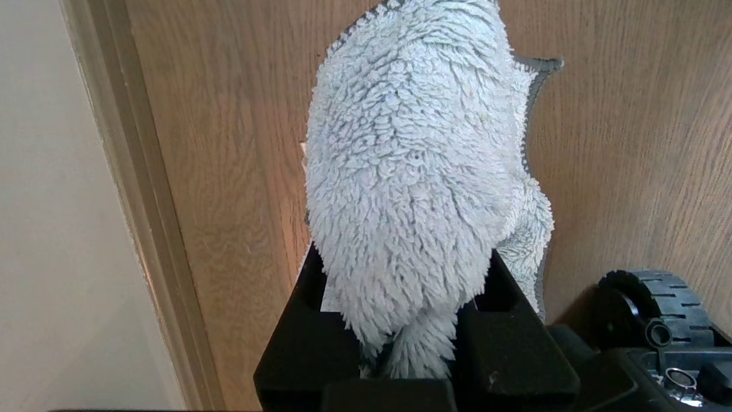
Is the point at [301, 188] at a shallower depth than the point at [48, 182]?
No
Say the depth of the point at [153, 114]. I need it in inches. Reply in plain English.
The point at [153, 114] sits about 17.7 inches away.
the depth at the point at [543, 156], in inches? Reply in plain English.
It's about 18.7 inches away.
